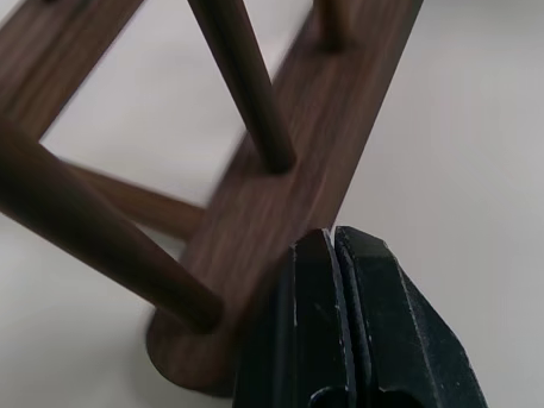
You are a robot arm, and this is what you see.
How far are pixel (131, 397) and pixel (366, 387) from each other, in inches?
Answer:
2.7 inches.
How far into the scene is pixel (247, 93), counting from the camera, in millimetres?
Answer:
89 millimetres.
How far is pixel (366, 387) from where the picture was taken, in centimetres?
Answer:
5.9 centimetres.
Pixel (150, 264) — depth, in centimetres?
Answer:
7.6 centimetres.
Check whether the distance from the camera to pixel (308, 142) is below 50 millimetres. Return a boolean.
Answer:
False
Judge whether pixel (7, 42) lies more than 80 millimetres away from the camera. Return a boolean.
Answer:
True
